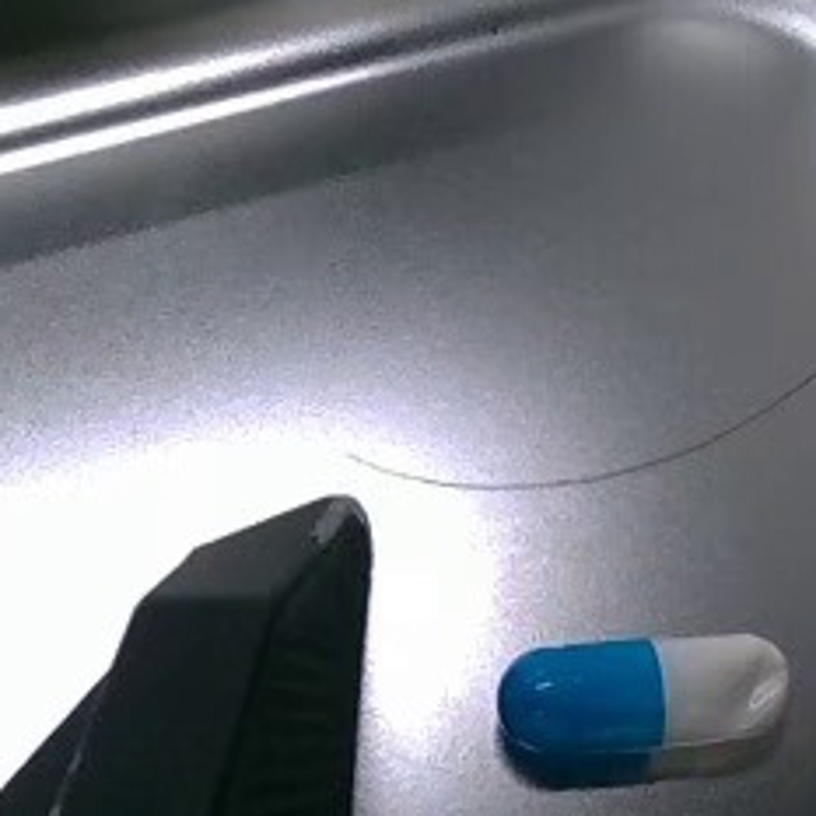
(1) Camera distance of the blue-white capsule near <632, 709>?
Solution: The camera is 9.6 centimeters from the blue-white capsule near <632, 709>.
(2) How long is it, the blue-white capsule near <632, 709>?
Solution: 2.0 centimeters or so.
